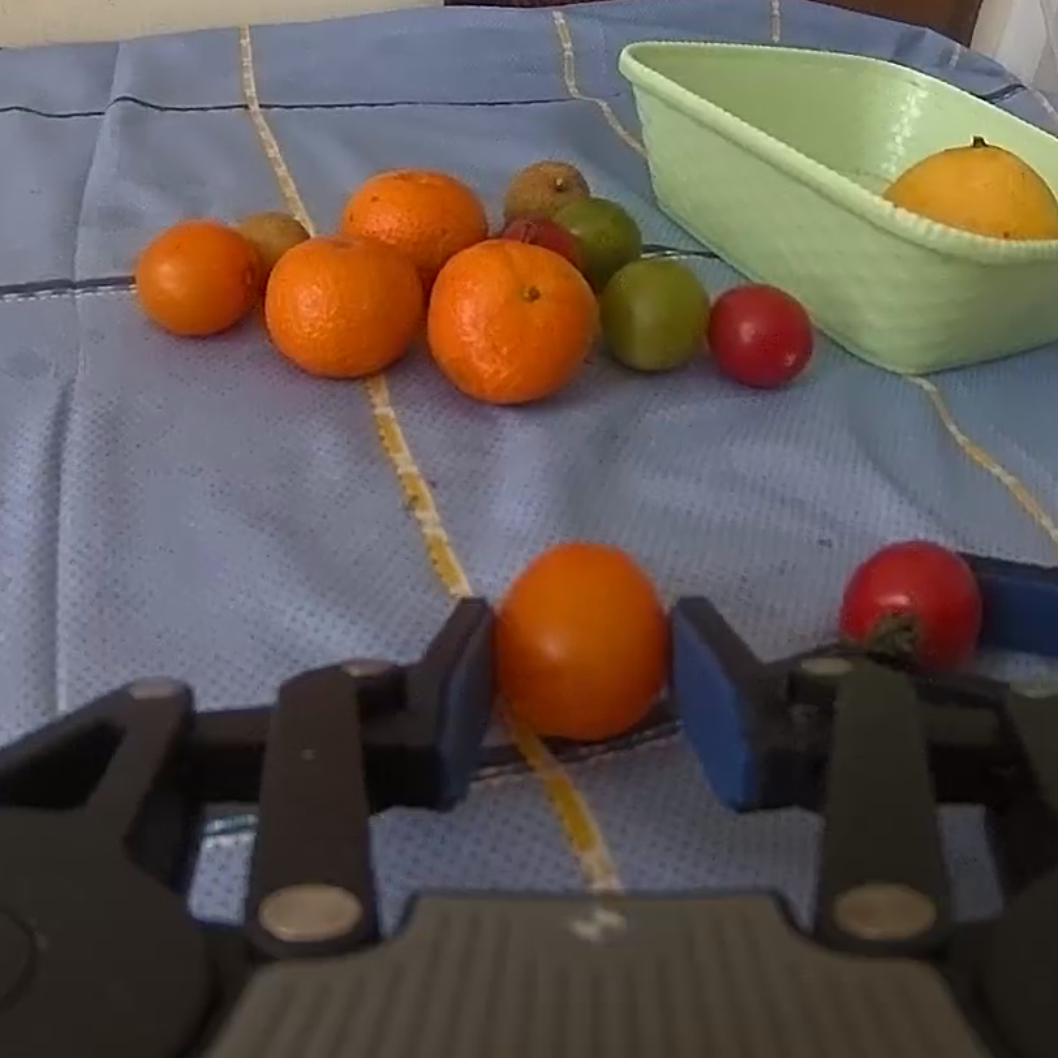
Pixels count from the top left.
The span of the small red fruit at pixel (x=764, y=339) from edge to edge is 0.028 metres.
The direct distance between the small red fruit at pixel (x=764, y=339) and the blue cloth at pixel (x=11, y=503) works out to 0.181 metres.
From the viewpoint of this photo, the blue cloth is 0.169 metres away.
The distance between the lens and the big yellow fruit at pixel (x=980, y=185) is 0.270 metres.
